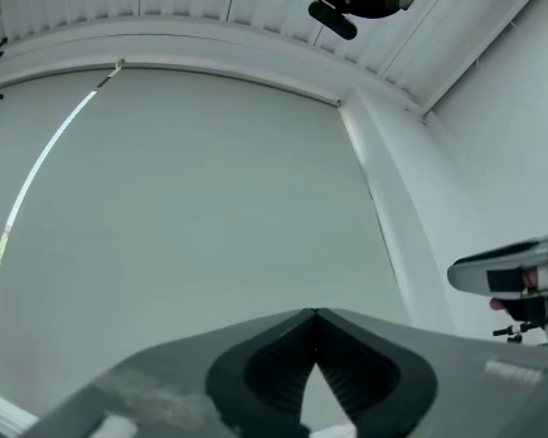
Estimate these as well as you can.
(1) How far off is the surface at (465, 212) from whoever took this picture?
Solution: 85.8 centimetres
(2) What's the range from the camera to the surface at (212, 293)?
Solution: 57.9 centimetres
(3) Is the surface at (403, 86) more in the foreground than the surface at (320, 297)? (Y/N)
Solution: N
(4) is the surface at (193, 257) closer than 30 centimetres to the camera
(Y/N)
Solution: N
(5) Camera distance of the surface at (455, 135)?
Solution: 111.1 centimetres
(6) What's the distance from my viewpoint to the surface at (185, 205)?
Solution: 68.4 centimetres
